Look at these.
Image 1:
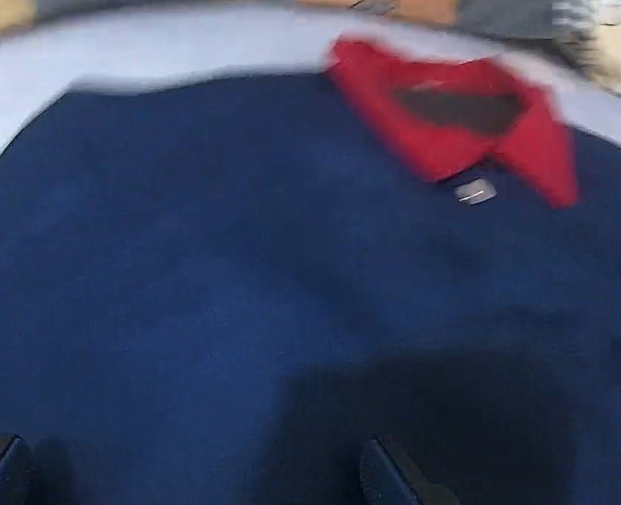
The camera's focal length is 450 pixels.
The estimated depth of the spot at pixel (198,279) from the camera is 6.7 inches.
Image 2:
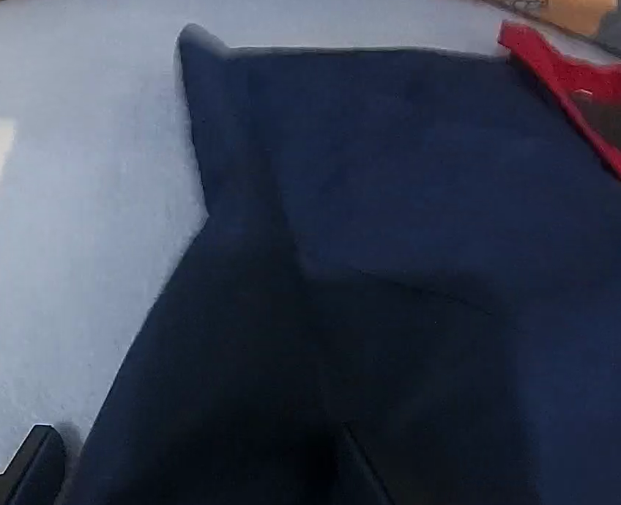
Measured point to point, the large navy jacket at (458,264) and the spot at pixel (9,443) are 6.3 inches apart.
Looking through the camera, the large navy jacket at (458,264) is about 6.2 inches away.
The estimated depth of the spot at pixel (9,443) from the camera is 3.9 inches.
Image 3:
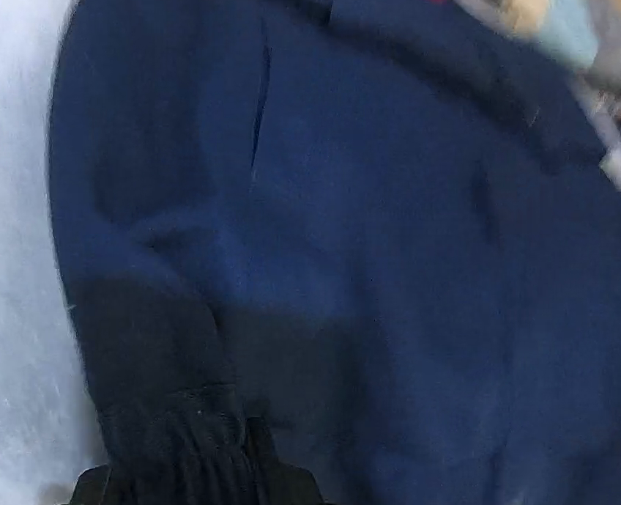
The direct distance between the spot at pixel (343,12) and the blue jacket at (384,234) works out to 7.0 inches.
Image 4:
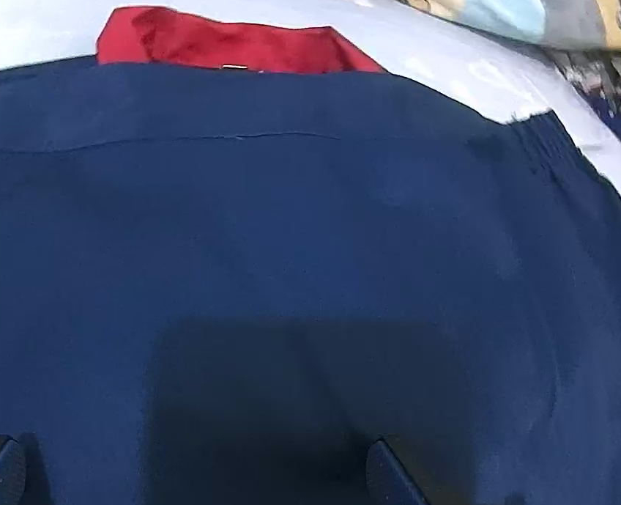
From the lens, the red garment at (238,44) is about 10.6 inches away.
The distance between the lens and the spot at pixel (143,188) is 6.5 inches.
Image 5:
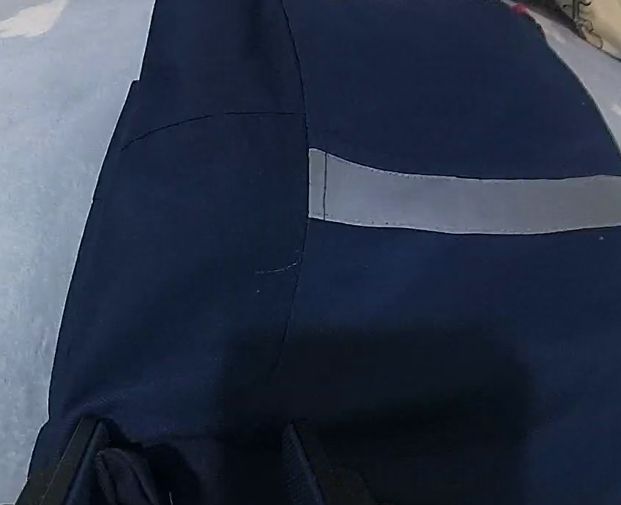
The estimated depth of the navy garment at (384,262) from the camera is 6.0 inches.
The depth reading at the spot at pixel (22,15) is 12.5 inches.
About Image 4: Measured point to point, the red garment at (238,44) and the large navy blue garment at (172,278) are 7.5 inches apart.
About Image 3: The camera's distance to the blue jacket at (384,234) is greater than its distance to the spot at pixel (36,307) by 2.5 inches.
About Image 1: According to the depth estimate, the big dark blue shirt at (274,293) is 6.7 inches from the camera.
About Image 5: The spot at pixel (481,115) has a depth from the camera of 7.6 inches.
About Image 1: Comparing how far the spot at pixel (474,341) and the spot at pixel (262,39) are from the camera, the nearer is the spot at pixel (474,341).
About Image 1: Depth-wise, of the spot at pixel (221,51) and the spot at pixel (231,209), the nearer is the spot at pixel (231,209).
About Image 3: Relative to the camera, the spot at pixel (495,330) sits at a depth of 8.1 inches.
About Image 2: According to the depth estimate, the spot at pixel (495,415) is 4.8 inches from the camera.
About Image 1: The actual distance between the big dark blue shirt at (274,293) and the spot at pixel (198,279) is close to 1.2 inches.
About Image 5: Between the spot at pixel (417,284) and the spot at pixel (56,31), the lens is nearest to the spot at pixel (417,284).
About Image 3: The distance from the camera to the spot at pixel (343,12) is 11.0 inches.
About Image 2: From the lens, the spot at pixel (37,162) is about 6.7 inches away.
